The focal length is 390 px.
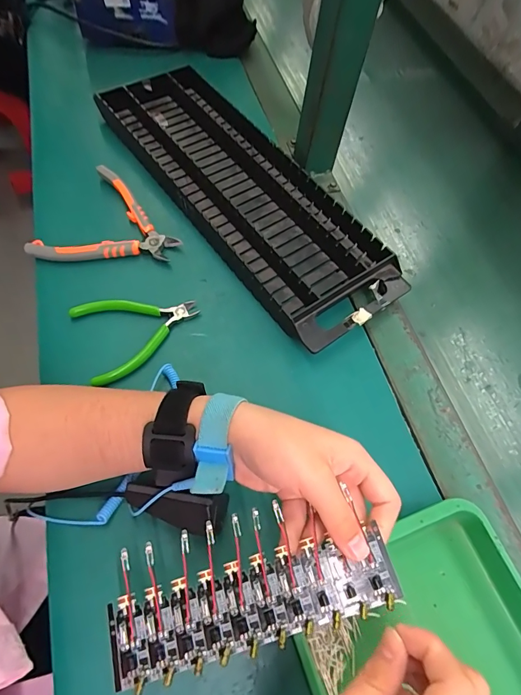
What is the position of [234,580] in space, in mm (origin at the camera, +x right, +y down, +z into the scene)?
(-15, 136, 230)

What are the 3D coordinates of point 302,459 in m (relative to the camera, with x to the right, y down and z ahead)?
(0.024, 0.064, 0.223)

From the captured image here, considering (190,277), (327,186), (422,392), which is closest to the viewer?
(422,392)

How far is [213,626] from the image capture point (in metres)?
0.22

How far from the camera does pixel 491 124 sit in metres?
0.59

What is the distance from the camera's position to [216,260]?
42.0 cm

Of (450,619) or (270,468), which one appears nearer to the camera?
(270,468)

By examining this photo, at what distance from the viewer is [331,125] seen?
0.43 metres

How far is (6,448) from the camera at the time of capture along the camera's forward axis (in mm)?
257

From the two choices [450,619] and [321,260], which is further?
[321,260]

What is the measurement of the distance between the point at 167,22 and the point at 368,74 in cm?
30.3

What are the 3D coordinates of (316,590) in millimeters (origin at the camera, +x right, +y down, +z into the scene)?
(32, 139, 225)

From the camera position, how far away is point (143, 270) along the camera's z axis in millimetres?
422

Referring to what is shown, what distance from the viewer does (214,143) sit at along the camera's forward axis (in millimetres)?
492

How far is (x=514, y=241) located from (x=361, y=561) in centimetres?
64.8

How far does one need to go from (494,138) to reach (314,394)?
20.81 inches

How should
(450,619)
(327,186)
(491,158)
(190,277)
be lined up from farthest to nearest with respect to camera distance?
(491,158), (327,186), (190,277), (450,619)

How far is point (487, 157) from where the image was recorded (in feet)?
2.02

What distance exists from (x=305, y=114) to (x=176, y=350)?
0.30m

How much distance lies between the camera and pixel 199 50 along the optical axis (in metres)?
0.56

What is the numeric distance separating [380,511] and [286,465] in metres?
0.07

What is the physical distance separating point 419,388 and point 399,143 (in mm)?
503
